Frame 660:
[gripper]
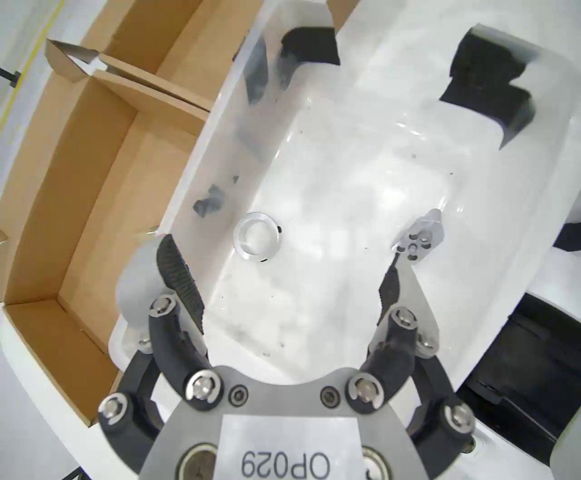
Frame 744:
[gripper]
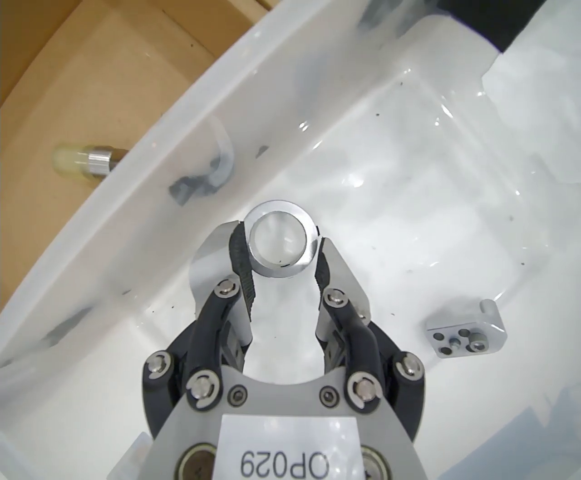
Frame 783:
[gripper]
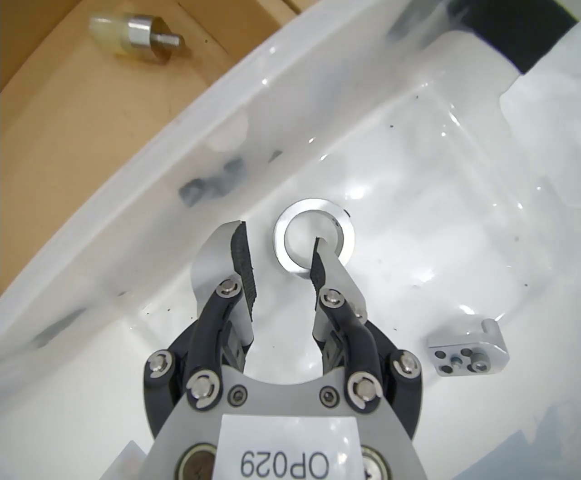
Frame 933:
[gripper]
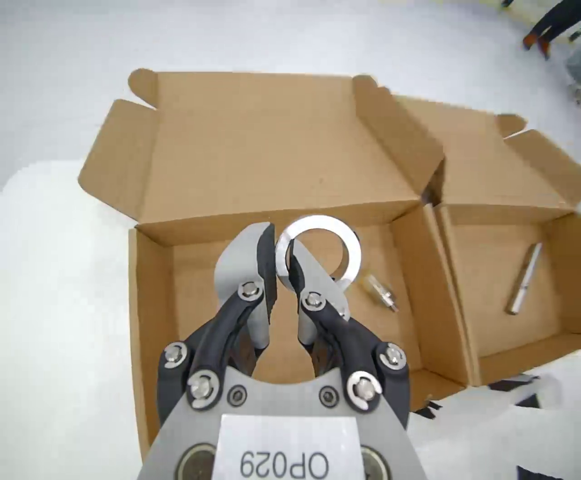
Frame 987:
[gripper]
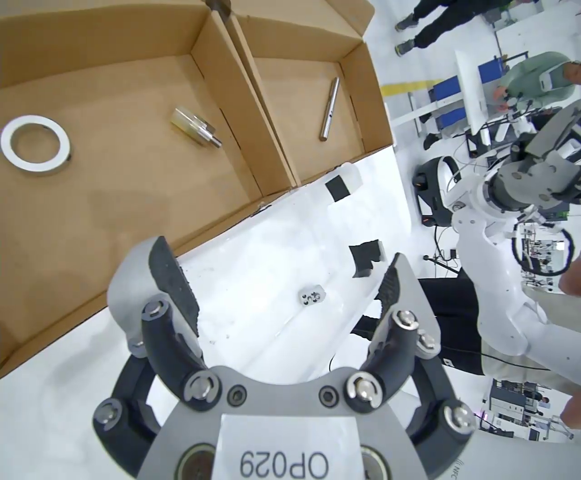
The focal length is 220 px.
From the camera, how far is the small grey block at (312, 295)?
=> It's about 351 mm away.
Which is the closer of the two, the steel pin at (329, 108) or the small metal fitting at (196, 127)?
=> That's the small metal fitting.
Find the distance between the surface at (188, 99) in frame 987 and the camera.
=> 259 mm.
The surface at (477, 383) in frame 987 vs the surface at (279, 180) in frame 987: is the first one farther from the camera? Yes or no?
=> Yes.
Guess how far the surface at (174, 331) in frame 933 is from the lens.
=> Looks like 235 mm.
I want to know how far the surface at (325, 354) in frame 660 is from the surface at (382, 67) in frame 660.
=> Looks like 290 mm.
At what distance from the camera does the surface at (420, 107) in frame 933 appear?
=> 372 mm, roughly.
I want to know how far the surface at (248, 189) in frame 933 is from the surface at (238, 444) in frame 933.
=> The distance is about 217 mm.
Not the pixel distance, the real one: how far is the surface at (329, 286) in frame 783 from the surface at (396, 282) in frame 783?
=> approx 73 mm
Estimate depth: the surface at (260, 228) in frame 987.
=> Looks like 315 mm.
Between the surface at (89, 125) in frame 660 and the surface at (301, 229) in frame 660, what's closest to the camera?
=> Closer: the surface at (301, 229) in frame 660
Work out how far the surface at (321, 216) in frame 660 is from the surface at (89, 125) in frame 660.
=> Around 310 mm, point to point.
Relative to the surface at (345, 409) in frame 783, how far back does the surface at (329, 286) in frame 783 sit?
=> Looks like 41 mm.
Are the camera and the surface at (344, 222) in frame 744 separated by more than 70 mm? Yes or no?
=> Yes.
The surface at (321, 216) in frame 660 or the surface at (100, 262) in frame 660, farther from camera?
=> The surface at (100, 262) in frame 660 sits farther back.
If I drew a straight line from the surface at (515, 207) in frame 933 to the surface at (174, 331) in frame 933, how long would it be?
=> Best guess: 474 mm.
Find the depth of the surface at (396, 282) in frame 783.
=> Somewhere near 144 mm.
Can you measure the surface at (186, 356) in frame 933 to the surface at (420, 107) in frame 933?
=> Roughly 497 mm in a straight line.
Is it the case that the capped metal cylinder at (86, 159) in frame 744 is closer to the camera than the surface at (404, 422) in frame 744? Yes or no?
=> No.
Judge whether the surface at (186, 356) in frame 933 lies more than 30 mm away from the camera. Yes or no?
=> Yes.
